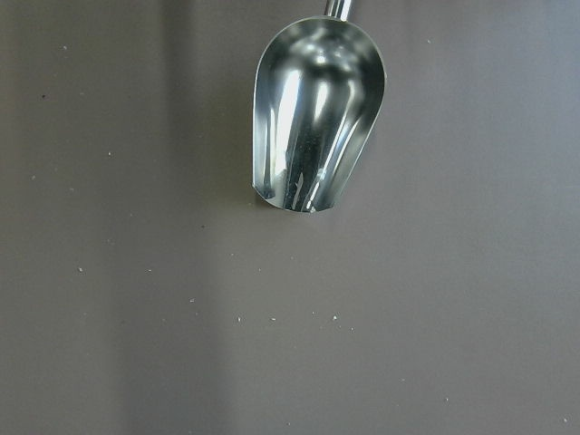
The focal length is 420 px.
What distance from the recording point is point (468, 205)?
1.169 ft

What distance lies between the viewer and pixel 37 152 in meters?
0.34

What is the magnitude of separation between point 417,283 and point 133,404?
10.28 inches

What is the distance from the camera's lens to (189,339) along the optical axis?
0.35 m

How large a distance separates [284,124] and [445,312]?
0.21 metres

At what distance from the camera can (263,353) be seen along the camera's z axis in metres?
0.35

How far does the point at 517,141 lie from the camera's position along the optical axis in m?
0.36

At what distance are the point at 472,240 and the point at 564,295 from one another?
0.312 feet

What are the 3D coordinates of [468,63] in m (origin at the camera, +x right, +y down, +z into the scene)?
(0.149, -0.128, 0.352)

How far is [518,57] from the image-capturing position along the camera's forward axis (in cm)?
35.3

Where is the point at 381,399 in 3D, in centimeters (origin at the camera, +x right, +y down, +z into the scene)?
(7.8, 15.7, 36.0)

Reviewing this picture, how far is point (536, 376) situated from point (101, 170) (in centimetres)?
41.0

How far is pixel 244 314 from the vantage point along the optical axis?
1.160 ft

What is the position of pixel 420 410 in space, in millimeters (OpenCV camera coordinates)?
(112, 168, 362)

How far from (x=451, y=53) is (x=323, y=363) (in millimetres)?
284

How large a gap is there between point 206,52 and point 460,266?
280 millimetres

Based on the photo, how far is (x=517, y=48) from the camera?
35.3cm

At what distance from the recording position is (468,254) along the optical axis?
1.174 ft
